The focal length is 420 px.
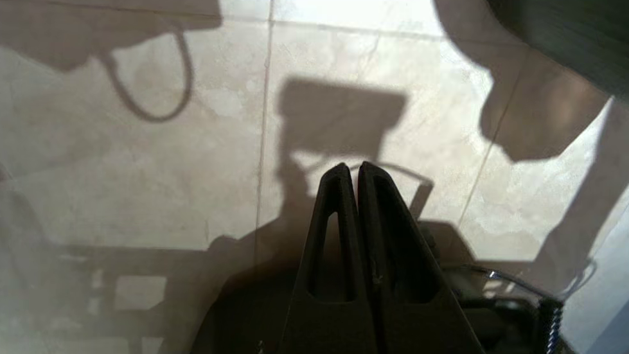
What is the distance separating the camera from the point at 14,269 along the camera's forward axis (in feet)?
1.804

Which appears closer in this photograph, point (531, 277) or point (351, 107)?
point (351, 107)

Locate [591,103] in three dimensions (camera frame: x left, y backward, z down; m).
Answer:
(-0.350, -0.527, -0.093)

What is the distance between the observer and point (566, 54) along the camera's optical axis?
0.339 meters

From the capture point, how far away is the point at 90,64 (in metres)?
0.417

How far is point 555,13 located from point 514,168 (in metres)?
0.277

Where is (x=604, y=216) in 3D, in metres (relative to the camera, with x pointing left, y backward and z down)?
(-0.460, -0.651, 0.063)

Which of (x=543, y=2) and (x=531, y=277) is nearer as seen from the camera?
(x=543, y=2)

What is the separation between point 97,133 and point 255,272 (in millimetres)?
279

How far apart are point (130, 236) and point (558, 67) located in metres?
0.566

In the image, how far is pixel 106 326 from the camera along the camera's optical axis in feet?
2.048

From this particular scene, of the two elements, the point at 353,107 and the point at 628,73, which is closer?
the point at 628,73

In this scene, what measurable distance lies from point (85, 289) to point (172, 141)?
27.8cm

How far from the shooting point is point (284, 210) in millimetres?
549

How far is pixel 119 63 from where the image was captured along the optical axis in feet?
1.377

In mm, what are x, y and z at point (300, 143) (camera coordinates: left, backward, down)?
(17, -498, -39)

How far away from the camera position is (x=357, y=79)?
46.4 centimetres

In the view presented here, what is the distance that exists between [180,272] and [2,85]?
0.304 m

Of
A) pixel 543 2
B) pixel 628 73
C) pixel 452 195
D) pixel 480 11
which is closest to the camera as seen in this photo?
pixel 628 73

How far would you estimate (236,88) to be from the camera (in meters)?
0.450

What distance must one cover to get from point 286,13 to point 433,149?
24.5 cm

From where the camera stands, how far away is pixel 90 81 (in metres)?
0.427

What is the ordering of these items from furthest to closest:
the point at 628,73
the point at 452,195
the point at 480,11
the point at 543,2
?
the point at 452,195 > the point at 480,11 > the point at 543,2 > the point at 628,73
